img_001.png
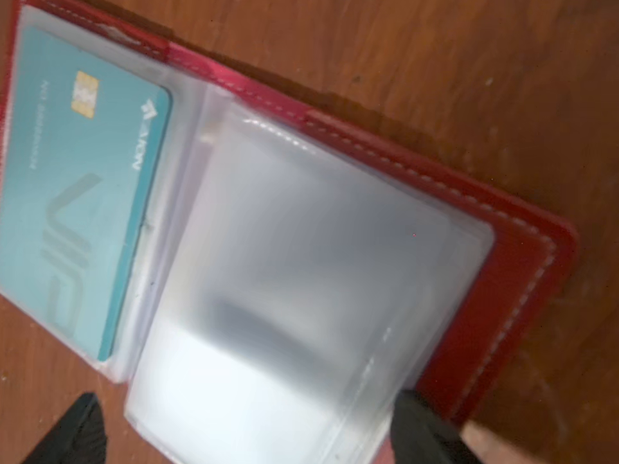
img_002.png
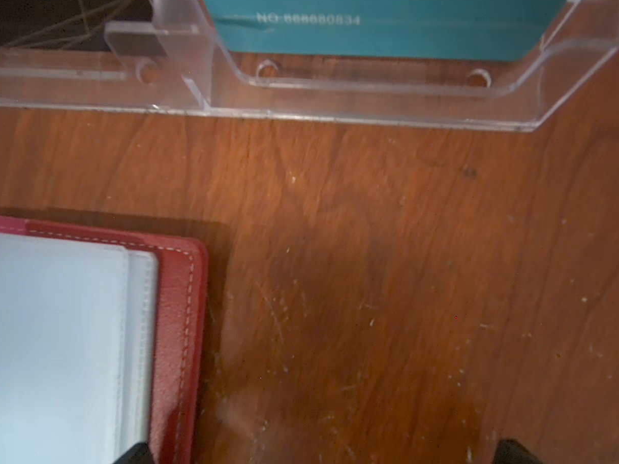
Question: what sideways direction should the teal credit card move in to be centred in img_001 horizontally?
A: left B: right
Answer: B: right

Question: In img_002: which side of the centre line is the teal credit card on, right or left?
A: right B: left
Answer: A: right

